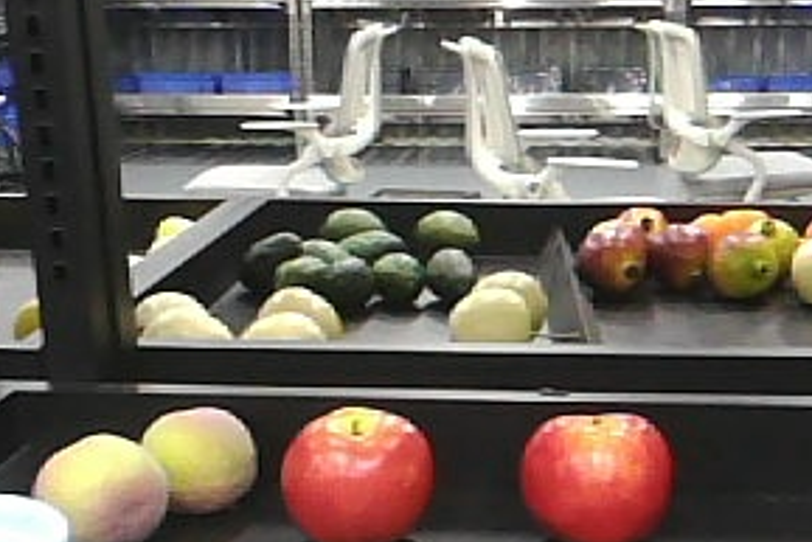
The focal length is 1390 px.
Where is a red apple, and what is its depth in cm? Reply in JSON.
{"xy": [358, 476], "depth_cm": 86.1}
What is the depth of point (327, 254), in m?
1.541
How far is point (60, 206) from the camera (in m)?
0.996
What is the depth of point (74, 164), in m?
0.989
